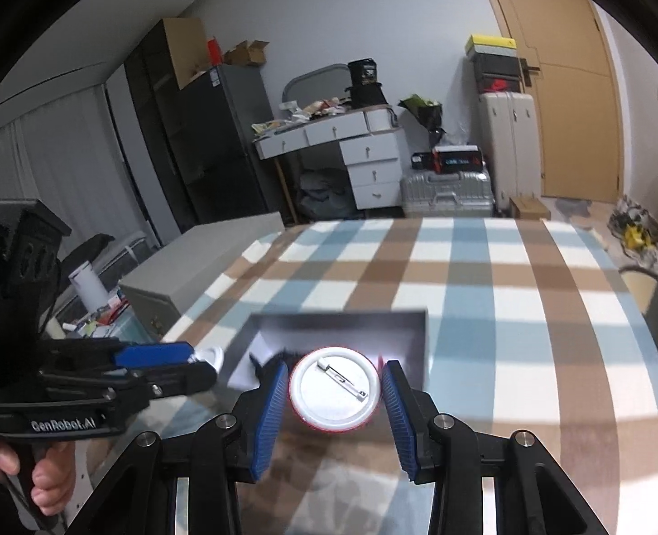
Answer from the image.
Query: From the camera, how far is the red-rimmed badge at [336, 388]?
A: 0.30 metres B: 0.19 metres C: 0.12 metres D: 0.07 metres
Result: C
Query: How far are the point at [321, 140] and the red-rimmed badge at [336, 388] from each other?
A: 0.97 metres B: 2.96 metres C: 1.70 metres
Result: C
Query: Which is closer to where the photo was taken from, the point at [142, 248] or the point at [315, 214]?
A: the point at [315, 214] B: the point at [142, 248]
Result: B
